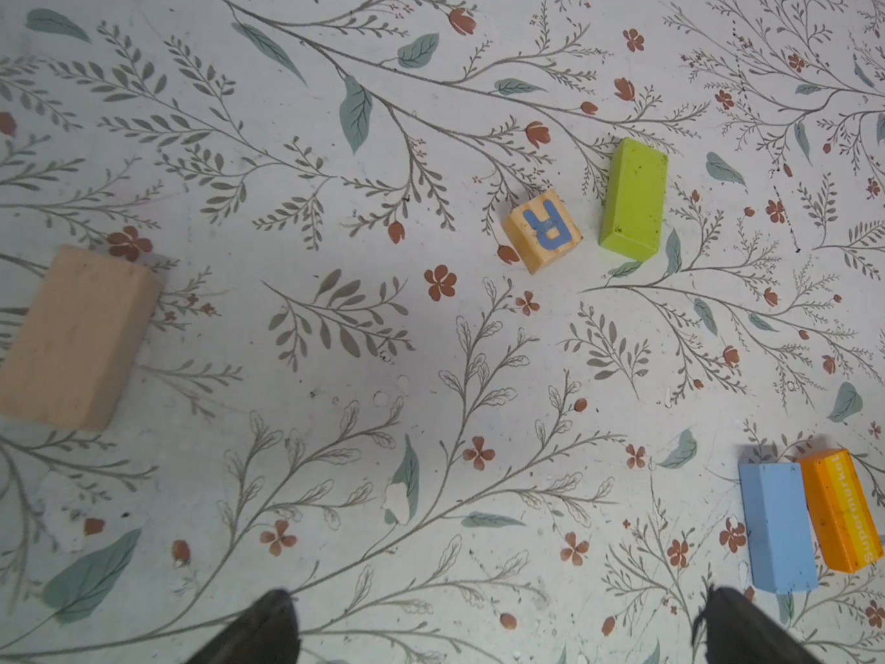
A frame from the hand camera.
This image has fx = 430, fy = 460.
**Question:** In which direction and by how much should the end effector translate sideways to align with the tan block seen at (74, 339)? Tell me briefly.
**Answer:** It's 15.2 centimeters to the left.

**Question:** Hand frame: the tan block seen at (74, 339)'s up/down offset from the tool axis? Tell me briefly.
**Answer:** You need 2.7 centimeters up.

